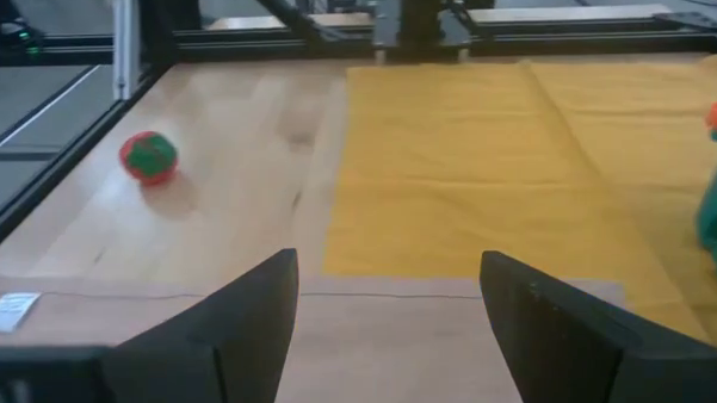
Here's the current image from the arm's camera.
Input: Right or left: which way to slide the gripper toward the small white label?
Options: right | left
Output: left
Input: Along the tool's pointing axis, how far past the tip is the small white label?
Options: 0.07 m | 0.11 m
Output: 0.11 m
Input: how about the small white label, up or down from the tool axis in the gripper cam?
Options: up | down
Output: down
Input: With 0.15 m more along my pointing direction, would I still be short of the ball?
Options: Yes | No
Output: Yes
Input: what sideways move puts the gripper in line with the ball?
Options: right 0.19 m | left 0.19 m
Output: left 0.19 m
